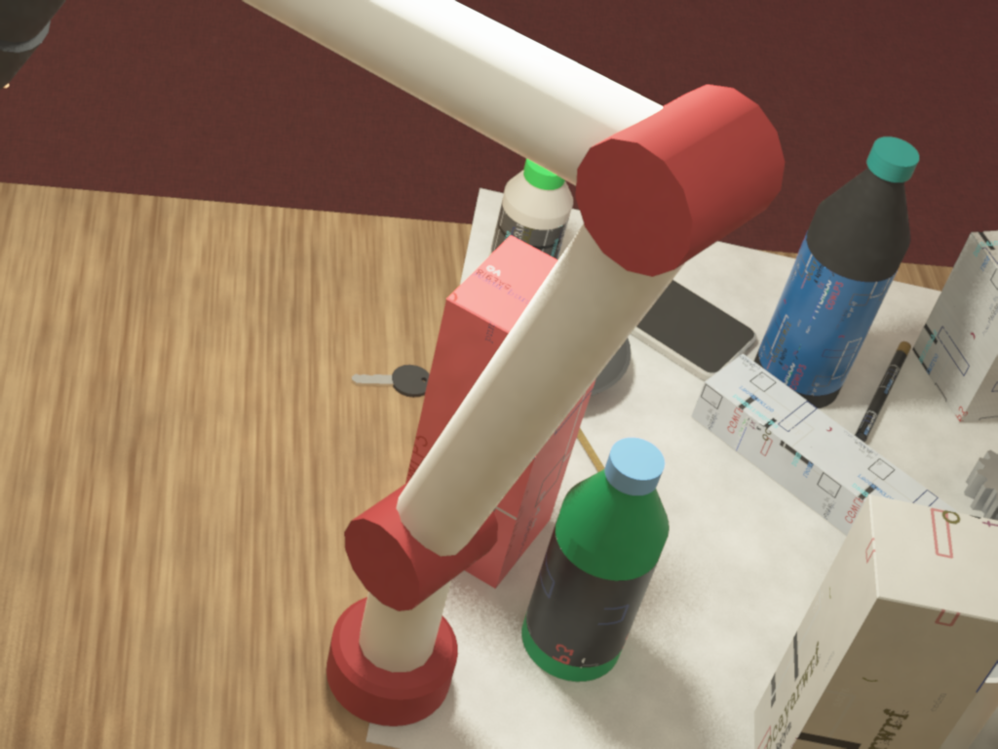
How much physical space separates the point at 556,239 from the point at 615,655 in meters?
0.336

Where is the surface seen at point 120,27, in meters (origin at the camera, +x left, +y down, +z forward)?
(0.627, -0.573, 2.737)

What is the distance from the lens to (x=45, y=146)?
249.2cm

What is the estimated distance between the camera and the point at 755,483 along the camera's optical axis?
111.5 cm

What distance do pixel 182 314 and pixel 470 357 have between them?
29.9cm

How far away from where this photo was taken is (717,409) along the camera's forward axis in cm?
112.6

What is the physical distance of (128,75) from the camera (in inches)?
104.37

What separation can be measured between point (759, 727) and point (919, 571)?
0.637 feet

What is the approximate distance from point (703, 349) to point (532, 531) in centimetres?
23.5

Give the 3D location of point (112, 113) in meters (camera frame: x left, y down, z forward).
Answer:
(0.602, -0.406, 2.577)

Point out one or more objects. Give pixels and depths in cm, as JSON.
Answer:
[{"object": "key", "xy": [400, 380], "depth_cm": 111.6}]

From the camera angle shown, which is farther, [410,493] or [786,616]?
[786,616]

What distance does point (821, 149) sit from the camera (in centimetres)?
286.6

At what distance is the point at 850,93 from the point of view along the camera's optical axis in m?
3.009

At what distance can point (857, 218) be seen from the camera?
1069 millimetres

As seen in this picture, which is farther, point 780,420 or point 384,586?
point 780,420

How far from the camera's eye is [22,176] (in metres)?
2.437
